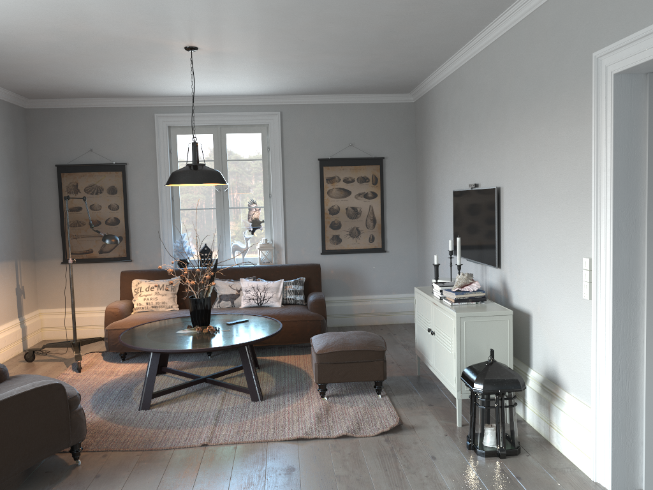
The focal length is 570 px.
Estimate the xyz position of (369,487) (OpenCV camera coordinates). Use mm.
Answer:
(225, 1288, 2958)

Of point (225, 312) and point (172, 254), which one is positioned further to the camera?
point (172, 254)

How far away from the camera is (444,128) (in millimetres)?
5539

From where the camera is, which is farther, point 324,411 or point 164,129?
point 164,129

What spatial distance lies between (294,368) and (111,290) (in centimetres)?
275

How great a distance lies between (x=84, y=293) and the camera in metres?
6.58

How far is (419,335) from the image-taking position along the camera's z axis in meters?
4.68

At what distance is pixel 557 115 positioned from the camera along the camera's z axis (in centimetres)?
330

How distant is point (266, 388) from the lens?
4573mm

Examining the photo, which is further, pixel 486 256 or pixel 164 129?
pixel 164 129

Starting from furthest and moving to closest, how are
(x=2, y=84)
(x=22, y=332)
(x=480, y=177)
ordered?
(x=22, y=332)
(x=2, y=84)
(x=480, y=177)

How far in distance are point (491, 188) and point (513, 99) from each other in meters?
0.69

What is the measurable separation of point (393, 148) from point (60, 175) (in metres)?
3.85

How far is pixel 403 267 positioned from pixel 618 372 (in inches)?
161

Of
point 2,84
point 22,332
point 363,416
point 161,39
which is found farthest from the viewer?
point 22,332

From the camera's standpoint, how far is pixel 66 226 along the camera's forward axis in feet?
21.2

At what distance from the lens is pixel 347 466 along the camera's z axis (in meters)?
3.20

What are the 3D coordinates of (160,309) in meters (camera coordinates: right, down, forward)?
(-1.70, 0.70, 5.80)

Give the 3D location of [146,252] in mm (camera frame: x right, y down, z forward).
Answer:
(-2096, 136, 6604)

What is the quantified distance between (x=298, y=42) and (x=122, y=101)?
2.93 metres

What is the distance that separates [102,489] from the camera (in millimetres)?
3019

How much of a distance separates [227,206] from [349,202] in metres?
1.45

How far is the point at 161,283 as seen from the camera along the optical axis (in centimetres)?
587
